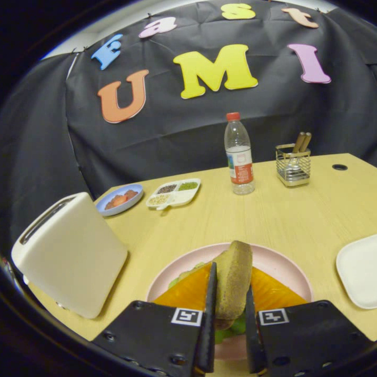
How much distance separates the camera from the spot at <305, 76>?
(1) 46 cm (2) 76 cm (3) 207 cm (4) 125 cm
1

Estimate the distance from the camera to the bread slice located at <233, 278>.
(1) 9 cm (2) 5 cm
1

What's the range from the camera to the pink plate located at <286, 265>?
(1) 8 cm (2) 17 cm (3) 12 cm (4) 5 cm
2

In this picture, how far from the camera is the spot at <151, 105>?
(1) 133 cm (2) 71 cm
2

How far is the bread slice located at <233, 278> away from the pink plate located at <286, 265>?
(1) 7 cm (2) 13 cm (3) 9 cm
2

Please give distance of the spot at <164, 307> from the spot at <307, 288>.
(1) 10 cm (2) 26 cm (3) 16 cm (4) 6 cm
3

